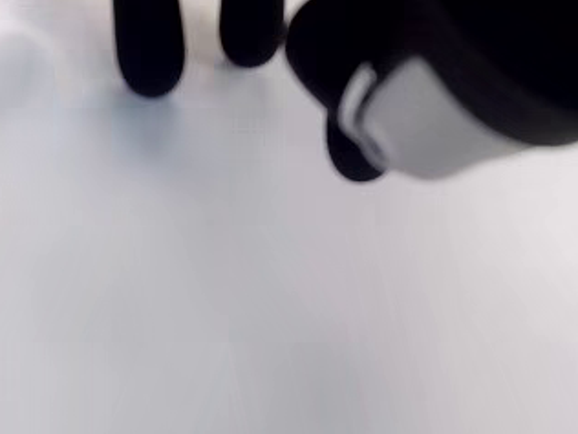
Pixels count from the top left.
Q: distance from camera to the spot at (293, 242)? Use a full sentence.
A: The range from the camera to the spot at (293, 242) is 5.5 inches.
Q: What depth does the camera see the spot at (160, 86) at? Use a full sentence.
A: The estimated depth of the spot at (160, 86) from the camera is 5.2 inches.
Q: Find the depth of the spot at (88, 22). Use a full sentence.
A: The spot at (88, 22) lies at roughly 5.4 inches from the camera.
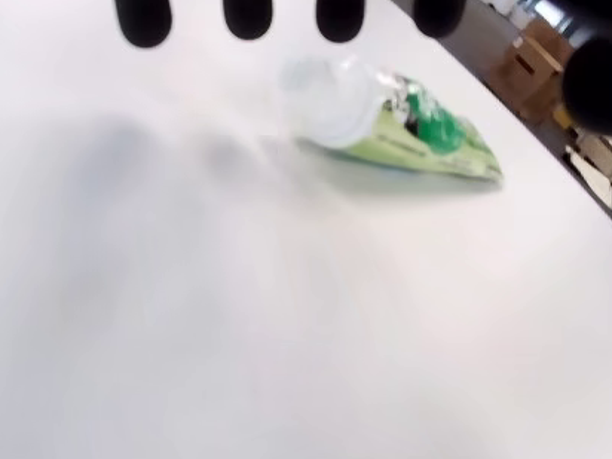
Q: distance from camera to the spot at (297, 303)? Use a full sentence.
A: The range from the camera to the spot at (297, 303) is 5.2 inches.
Q: What depth does the camera see the spot at (293, 433) at? Use a full sentence.
A: The estimated depth of the spot at (293, 433) from the camera is 4.1 inches.
Q: Find the depth of the spot at (18, 48). Use a full sentence.
A: The spot at (18, 48) lies at roughly 5.4 inches from the camera.
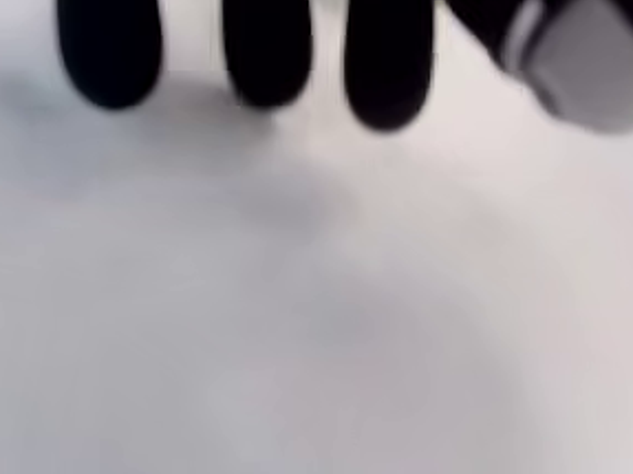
Q: distance from camera to the spot at (192, 263)? Use a full sentence.
A: The range from the camera to the spot at (192, 263) is 3.9 inches.
Q: What depth does the camera see the spot at (43, 334) at? Use a full sentence.
A: The estimated depth of the spot at (43, 334) from the camera is 3.3 inches.
Q: Find the depth of the spot at (204, 91). Use a full sentence.
A: The spot at (204, 91) lies at roughly 4.8 inches from the camera.
